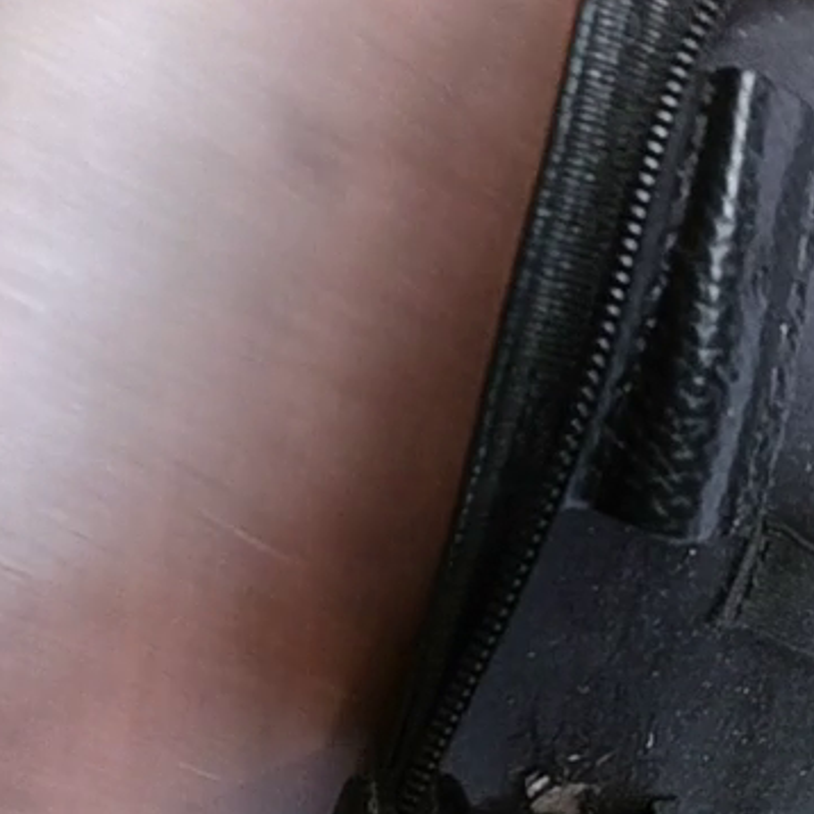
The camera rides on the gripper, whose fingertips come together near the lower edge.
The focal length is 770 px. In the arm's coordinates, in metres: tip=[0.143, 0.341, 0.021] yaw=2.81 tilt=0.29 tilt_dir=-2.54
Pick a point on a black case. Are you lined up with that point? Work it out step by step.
Black case: at (760, 676)
Spot straight below the gripper: (390, 760)
Gap right in the picture ≈ 0.054 m
Gap up in the picture ≈ 0.009 m
Picture right, in the arm's axes = (cos(yaw), sin(yaw)) = (cos(2.81), sin(2.81)) = (-0.946, 0.326)
Picture up, in the arm's axes = (-sin(yaw), cos(yaw)) = (-0.326, -0.946)
Move = gap right * picture right + gap up * picture up = 0.054 * (-0.946, 0.326) + 0.009 * (-0.326, -0.946) = (-0.054, 0.009) m
New position = tip + move = (0.143, 0.341) + (-0.054, 0.009) = (0.089, 0.350) m
Length of the move = sqrt((-0.054)^2 + 0.009^2) = 0.055 m
Lined up (within 0.02 m)? 0.055 >= 0.02, so no
